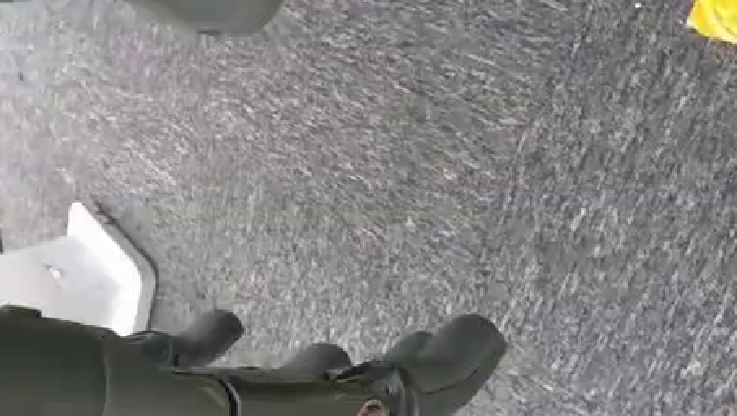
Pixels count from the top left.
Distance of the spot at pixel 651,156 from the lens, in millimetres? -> 609 millimetres
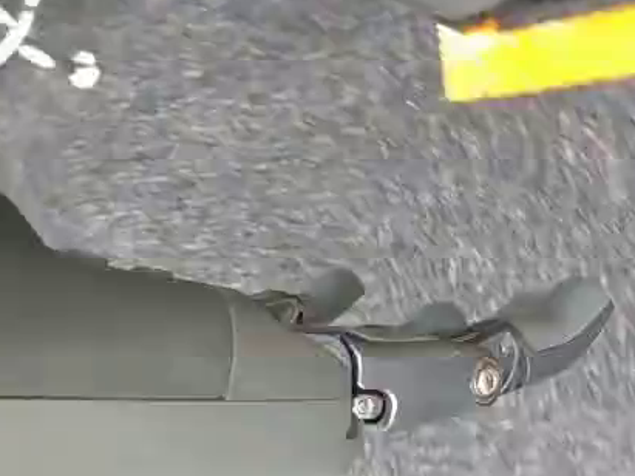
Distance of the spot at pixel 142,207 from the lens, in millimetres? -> 966 millimetres
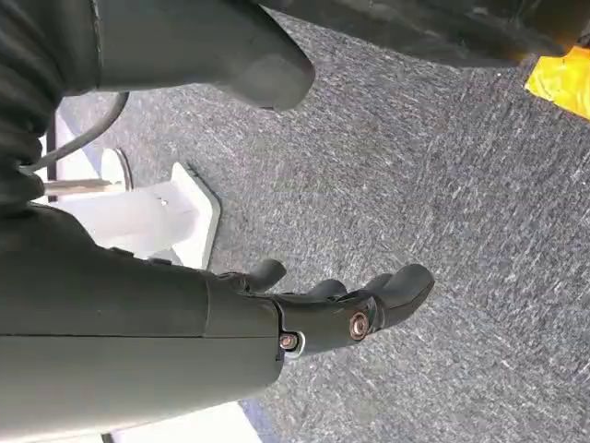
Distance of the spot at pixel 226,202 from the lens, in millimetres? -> 1199 millimetres
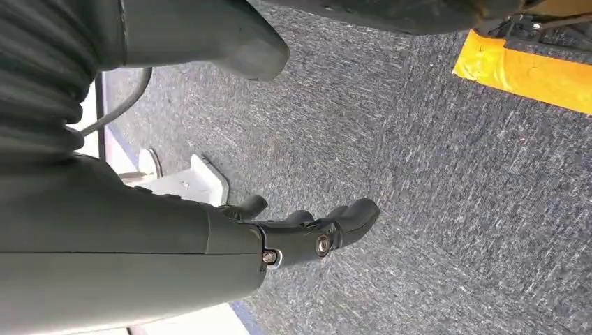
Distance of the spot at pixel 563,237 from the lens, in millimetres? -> 473 millimetres
